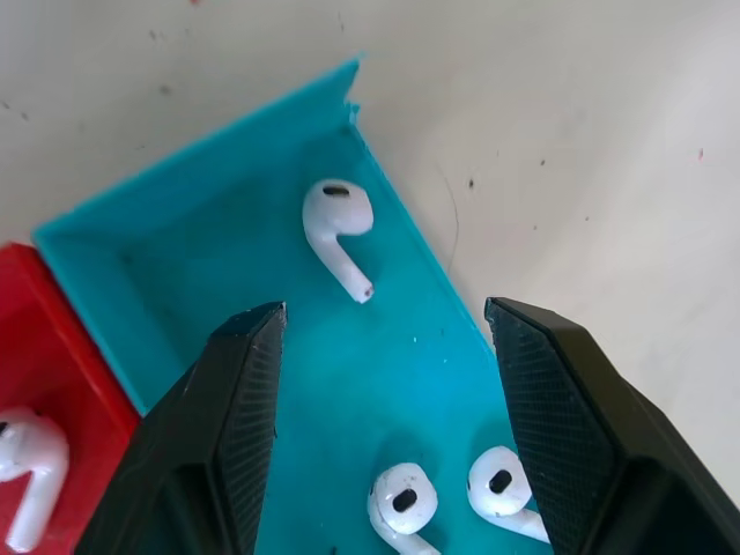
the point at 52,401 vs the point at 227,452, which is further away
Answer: point at 52,401
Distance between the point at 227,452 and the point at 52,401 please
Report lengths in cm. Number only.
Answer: 8.6
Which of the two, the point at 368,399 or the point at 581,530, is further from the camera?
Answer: point at 368,399
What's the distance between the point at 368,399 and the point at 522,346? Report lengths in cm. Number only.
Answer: 6.6
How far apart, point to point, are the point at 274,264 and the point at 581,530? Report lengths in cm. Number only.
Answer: 9.9
